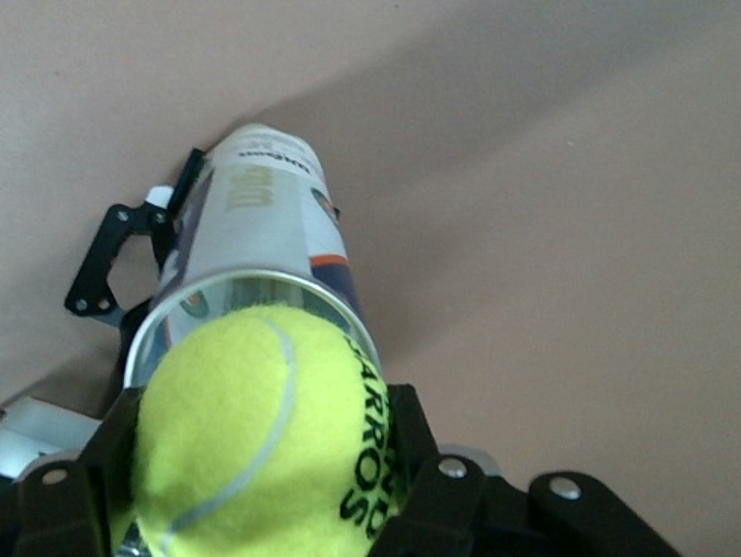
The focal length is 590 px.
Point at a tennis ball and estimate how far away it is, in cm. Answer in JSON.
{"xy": [265, 457], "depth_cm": 11.1}
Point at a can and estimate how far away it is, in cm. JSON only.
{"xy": [259, 238], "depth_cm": 19.1}
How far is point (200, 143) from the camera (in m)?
0.36
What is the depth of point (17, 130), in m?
0.35
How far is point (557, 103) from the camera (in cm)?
36.1
